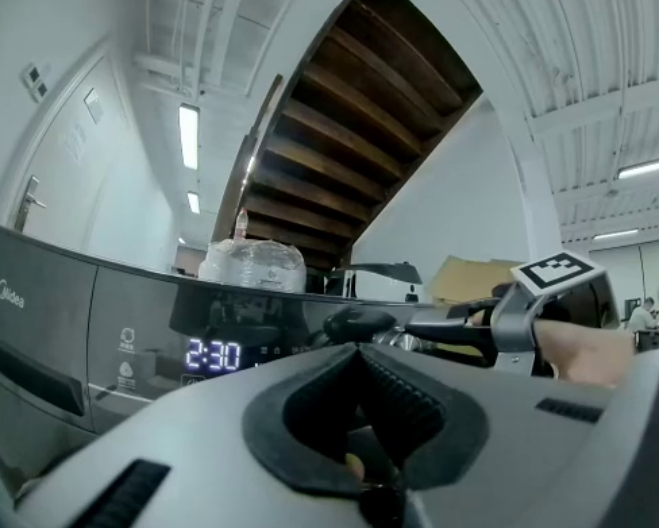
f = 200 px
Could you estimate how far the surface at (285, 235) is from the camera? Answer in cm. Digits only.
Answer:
202
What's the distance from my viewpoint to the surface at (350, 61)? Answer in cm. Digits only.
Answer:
91
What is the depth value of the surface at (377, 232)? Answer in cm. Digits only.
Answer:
203
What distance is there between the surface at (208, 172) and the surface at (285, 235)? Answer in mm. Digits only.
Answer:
2077
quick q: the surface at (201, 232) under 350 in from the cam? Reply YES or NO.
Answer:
YES
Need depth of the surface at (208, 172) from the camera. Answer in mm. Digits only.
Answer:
2855
